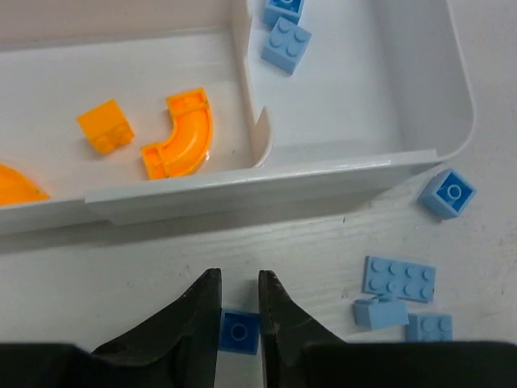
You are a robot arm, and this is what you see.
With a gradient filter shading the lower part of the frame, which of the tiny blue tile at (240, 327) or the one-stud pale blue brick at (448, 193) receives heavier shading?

the tiny blue tile

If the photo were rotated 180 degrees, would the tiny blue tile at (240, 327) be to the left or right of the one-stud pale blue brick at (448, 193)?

right

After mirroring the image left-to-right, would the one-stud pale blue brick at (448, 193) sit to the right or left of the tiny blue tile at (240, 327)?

left

